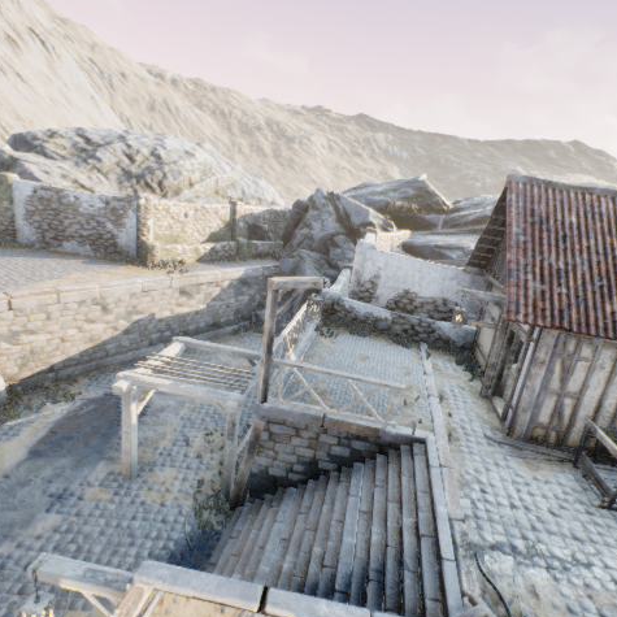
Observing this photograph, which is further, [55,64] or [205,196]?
[55,64]

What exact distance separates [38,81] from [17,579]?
7283 cm

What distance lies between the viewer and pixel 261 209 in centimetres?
2735

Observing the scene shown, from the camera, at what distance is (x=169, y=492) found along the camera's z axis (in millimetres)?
11298

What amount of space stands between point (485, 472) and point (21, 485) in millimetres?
11329

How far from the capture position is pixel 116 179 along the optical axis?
27.0m

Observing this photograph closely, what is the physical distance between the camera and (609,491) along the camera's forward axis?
7427 millimetres

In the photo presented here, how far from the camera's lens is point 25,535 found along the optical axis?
31.8ft

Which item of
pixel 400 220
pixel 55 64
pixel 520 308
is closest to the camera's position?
pixel 520 308

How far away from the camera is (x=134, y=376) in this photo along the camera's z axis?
1085 centimetres

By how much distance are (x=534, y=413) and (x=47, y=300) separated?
51.3ft

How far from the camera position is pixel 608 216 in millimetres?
9751

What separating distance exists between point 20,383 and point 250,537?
1074 centimetres

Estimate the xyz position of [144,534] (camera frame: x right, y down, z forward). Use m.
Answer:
(-3.78, 5.31, 9.96)

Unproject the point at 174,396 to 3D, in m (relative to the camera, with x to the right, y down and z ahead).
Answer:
(-4.92, 3.33, 15.99)

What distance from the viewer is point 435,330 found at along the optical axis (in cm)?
1493

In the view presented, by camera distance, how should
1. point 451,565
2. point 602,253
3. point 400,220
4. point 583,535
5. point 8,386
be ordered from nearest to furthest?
point 451,565 < point 583,535 < point 602,253 < point 8,386 < point 400,220

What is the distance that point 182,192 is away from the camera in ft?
92.4

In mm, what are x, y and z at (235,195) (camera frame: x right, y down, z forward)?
(-5285, -8435, 32138)

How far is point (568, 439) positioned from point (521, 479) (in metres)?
2.04

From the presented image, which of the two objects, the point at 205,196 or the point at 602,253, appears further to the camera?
the point at 205,196

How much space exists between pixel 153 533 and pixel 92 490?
230 centimetres
